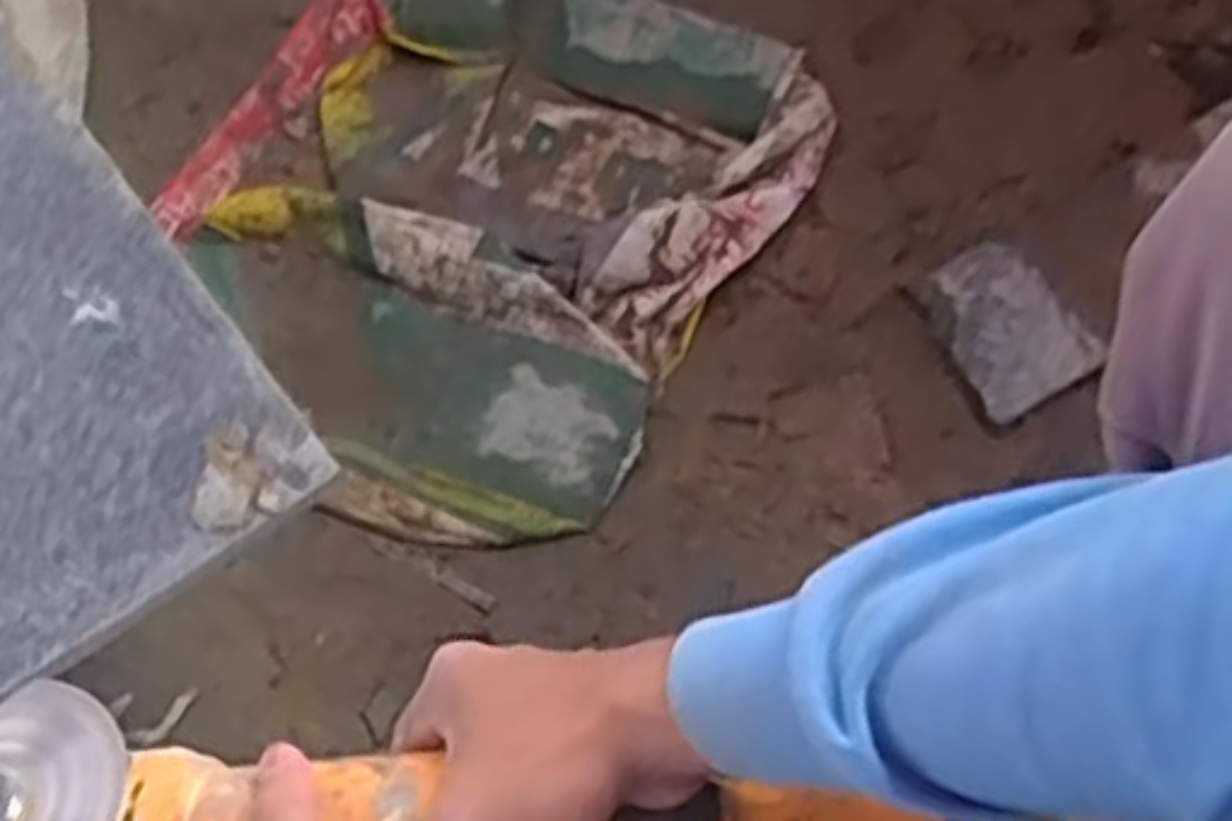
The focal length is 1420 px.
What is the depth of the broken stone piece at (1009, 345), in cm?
81.9
